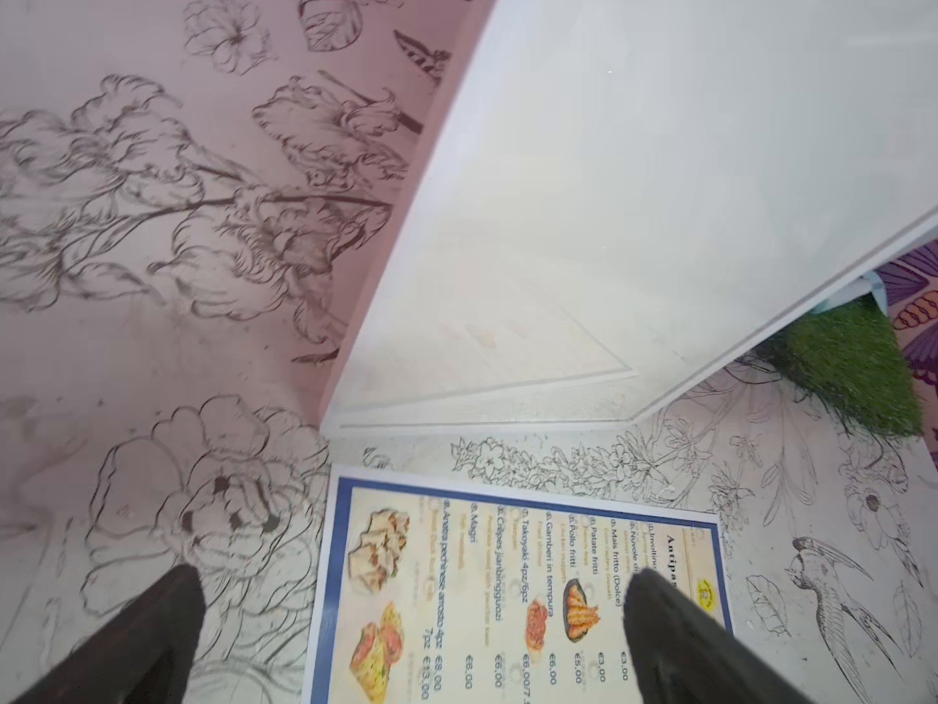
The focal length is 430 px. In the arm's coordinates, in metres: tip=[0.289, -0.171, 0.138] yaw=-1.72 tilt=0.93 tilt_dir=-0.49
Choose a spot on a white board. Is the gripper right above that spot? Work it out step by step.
White board: pixel (622, 202)
Where the gripper would land: (303, 563)
Error right in the picture ≈ 0.062 m
Error up in the picture ≈ 0.104 m
Picture right, in the arm's axes = (cos(yaw), sin(yaw)) = (cos(-1.72), sin(-1.72)) = (-0.149, -0.989)
Picture up, in the arm's axes = (-sin(yaw), cos(yaw)) = (0.989, -0.149)
Move = error right × picture right + error up × picture up = 0.062 × (-0.149, -0.989) + 0.104 × (0.989, -0.149) = (0.094, -0.077) m
Goal = tip + move = (0.289, -0.171) + (0.094, -0.077) = (0.383, -0.248) m
Length of the move = √(0.094² + (-0.077)²) = 0.122 m
Lined up (within 0.02 m)? 0.122 ≥ 0.02, so no
